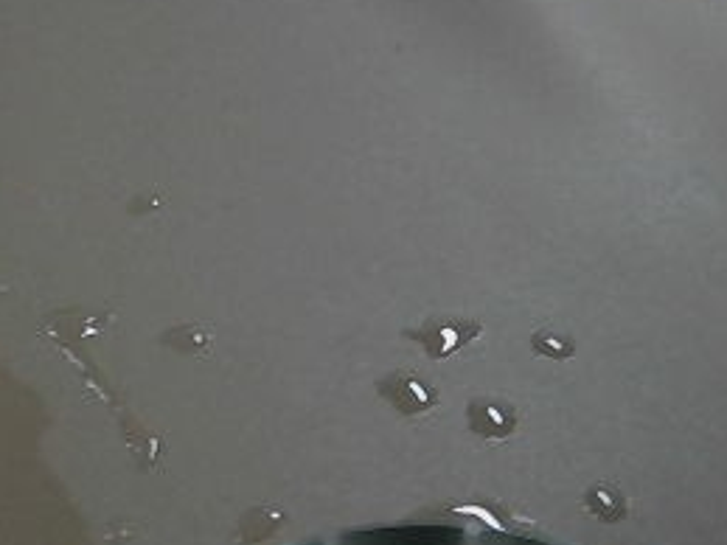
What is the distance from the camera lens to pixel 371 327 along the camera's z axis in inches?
12.55

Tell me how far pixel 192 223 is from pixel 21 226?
0.044m

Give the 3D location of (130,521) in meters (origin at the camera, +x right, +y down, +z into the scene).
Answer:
(-0.048, 0.051, 0.267)

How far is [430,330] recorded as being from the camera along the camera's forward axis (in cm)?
32.0

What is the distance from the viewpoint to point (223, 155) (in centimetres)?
36.3

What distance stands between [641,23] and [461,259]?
145 mm

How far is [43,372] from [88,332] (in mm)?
16

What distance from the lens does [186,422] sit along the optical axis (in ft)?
0.946

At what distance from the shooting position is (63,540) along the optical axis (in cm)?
26.1

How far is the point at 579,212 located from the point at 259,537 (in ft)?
0.473

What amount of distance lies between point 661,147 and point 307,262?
122 mm

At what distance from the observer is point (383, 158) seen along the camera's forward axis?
37.0 cm

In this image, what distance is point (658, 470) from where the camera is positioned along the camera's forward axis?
29.5 centimetres

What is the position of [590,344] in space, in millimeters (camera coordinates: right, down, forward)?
(56, 18, 324)

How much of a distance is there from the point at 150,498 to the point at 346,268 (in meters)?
0.089

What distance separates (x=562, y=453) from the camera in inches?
11.65

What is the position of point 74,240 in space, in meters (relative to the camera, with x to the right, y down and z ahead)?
(-0.073, -0.008, 0.330)

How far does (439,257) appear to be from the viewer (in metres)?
0.342
